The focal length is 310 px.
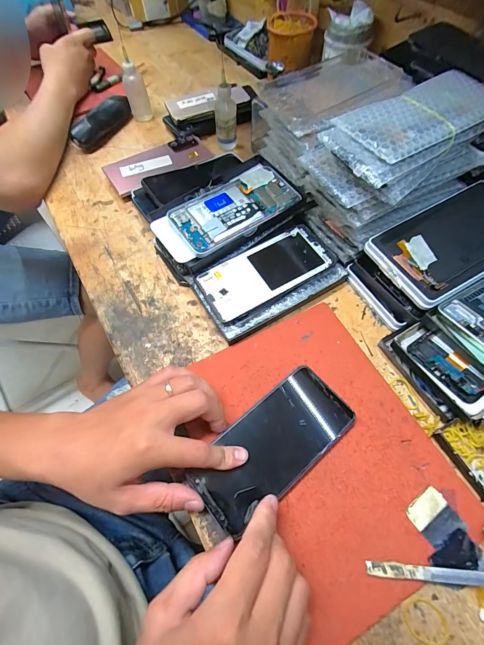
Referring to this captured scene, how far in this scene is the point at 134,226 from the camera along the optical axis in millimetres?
435

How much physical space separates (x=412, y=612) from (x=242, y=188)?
433mm

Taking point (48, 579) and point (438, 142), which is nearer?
point (48, 579)

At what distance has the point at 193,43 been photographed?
671 millimetres

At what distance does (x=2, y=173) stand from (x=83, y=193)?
0.318 ft

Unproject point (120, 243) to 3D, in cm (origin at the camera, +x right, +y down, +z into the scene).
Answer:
(-16.5, -10.7, 42.0)

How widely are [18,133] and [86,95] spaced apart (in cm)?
19.3

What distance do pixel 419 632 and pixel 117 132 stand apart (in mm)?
726

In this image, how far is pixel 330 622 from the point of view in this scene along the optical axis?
0.747 ft

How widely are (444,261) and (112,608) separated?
1.538ft

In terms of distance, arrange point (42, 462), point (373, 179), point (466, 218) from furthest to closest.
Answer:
point (466, 218)
point (373, 179)
point (42, 462)

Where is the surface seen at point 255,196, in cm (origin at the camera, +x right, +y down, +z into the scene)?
(1.6, -15.6, 38.6)

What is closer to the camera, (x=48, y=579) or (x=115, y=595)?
(x=48, y=579)

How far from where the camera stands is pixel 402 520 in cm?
25.8

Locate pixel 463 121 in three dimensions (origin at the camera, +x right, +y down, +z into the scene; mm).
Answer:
(210, -191, 295)

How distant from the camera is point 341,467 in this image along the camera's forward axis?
280mm

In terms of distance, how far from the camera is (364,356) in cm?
33.0

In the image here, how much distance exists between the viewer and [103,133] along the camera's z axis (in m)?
0.512

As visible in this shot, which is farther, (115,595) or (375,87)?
(375,87)

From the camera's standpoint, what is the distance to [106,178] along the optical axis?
1.569 feet

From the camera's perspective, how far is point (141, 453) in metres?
0.235

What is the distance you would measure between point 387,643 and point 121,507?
0.722 ft

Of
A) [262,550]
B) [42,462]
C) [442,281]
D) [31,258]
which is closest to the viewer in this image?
[262,550]
